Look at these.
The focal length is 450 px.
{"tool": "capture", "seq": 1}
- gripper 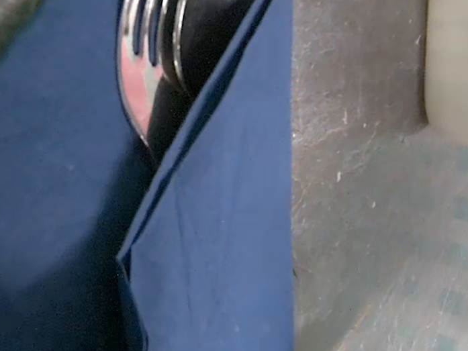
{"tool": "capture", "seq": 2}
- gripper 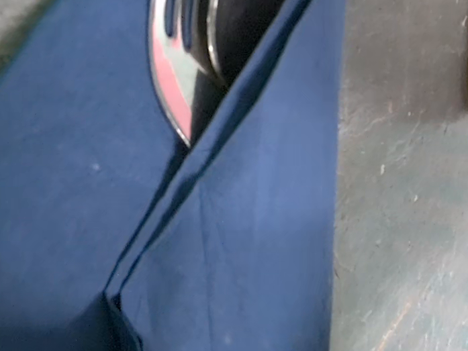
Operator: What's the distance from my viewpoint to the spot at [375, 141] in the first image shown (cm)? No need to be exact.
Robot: 25 centimeters.
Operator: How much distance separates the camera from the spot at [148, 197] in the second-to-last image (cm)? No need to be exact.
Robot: 11 centimeters.
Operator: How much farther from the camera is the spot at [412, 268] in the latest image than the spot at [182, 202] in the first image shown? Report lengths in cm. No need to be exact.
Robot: 15 centimeters.
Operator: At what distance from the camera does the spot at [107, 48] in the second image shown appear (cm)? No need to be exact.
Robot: 8 centimeters.
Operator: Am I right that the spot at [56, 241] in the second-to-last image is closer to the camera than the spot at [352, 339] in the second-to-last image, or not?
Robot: Yes.
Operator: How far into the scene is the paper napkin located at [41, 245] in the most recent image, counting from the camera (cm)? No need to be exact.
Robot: 7 centimeters.
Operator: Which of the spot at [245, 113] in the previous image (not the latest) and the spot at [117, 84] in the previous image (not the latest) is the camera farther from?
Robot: The spot at [245, 113] in the previous image (not the latest).
